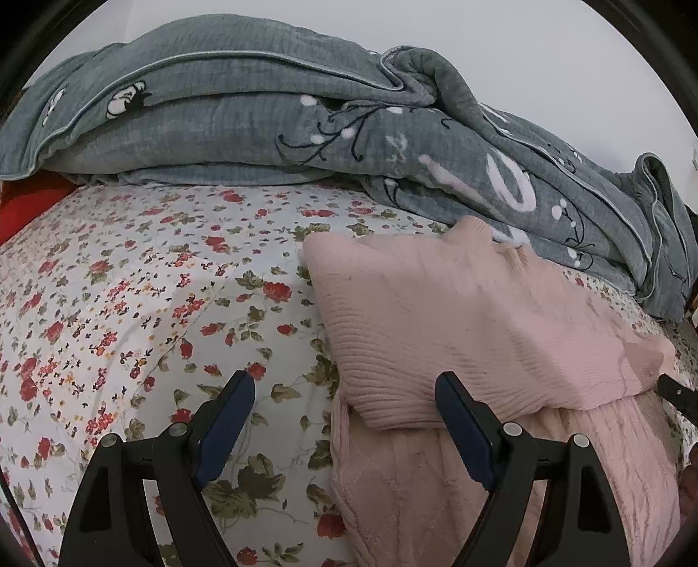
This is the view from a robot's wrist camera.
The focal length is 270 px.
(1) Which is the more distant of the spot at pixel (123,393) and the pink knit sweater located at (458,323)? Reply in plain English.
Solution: Comparing the spot at pixel (123,393) with the pink knit sweater located at (458,323), the object at greater depth is the pink knit sweater located at (458,323).
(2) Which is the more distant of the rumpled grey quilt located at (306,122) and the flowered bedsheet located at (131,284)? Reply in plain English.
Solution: Comparing the rumpled grey quilt located at (306,122) with the flowered bedsheet located at (131,284), the object at greater depth is the rumpled grey quilt.
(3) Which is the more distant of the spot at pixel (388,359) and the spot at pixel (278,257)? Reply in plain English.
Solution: Comparing the spot at pixel (388,359) with the spot at pixel (278,257), the object at greater depth is the spot at pixel (278,257).
